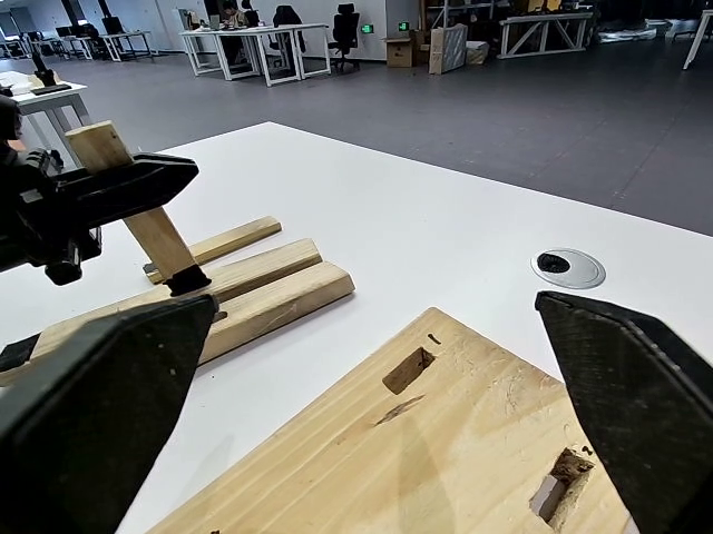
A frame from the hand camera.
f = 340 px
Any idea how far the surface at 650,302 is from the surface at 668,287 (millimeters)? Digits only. 28
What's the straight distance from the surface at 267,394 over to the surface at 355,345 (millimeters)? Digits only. 68
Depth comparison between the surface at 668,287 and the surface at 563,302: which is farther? surface at 668,287
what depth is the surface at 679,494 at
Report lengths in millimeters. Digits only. 61
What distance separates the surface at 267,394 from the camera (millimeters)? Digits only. 221
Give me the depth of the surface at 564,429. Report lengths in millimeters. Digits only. 163
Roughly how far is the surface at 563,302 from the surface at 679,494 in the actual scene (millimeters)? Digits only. 43
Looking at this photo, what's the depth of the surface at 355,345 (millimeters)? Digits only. 248
